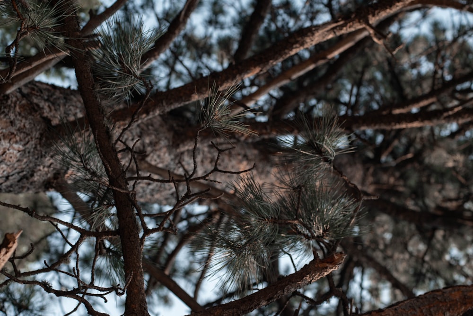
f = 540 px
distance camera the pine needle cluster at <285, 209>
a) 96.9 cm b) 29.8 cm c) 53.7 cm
a)
